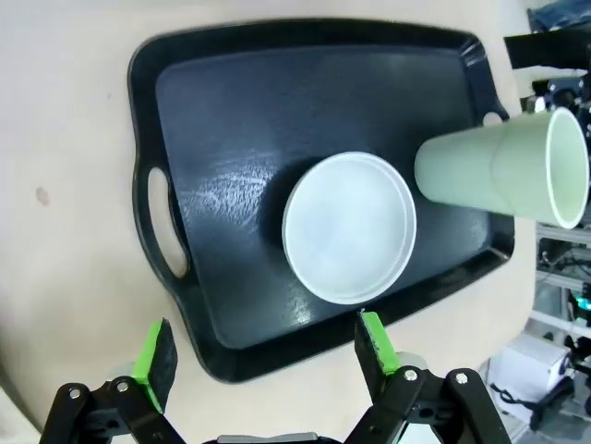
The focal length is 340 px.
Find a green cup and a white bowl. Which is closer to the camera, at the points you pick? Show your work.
Green cup: pixel (499, 170), depth: about 21.6 cm
White bowl: pixel (349, 240), depth: about 25.7 cm
Comparison: 21.6 < 25.7
Closer: green cup
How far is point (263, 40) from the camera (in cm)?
25.3
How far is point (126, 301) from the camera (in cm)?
25.4
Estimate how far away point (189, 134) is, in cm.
25.4
